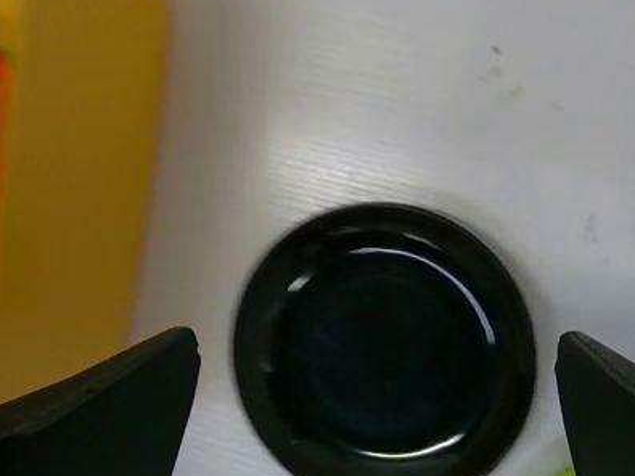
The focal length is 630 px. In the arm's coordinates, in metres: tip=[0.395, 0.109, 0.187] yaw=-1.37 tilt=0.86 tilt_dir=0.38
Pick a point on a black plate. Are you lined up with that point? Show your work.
Black plate: at (386, 338)
Going straight down, the gripper lands at: (452, 293)
Offset right in the picture ≈ -0.033 m
Offset up in the picture ≈ -0.023 m
Picture right, in the arm's axes = (cos(yaw), sin(yaw)) = (cos(-1.37), sin(-1.37)) = (0.199, -0.980)
Picture up, in the arm's axes = (-sin(yaw), cos(yaw)) = (0.980, 0.199)
Move = offset right · picture right + offset up · picture up = -0.033 · (0.199, -0.980) + (-0.023) · (0.980, 0.199) = (-0.029, 0.028) m
Goal = tip + move = (0.395, 0.109) + (-0.029, 0.028) = (0.366, 0.137) m
Length of the move = √((-0.029)² + 0.028²) = 0.040 m
Lined up (within 0.02 m)? 0.040 ≥ 0.02, so no
